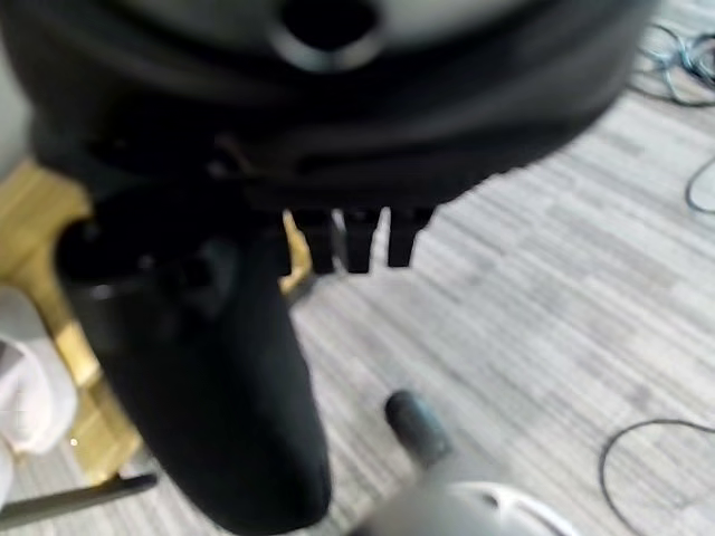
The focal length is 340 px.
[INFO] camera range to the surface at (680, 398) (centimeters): 48.7
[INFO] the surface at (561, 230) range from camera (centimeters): 59.9
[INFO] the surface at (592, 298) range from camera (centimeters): 55.4
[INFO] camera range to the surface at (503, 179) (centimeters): 65.3
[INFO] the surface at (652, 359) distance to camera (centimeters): 51.1
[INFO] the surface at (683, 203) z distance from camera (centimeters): 56.9
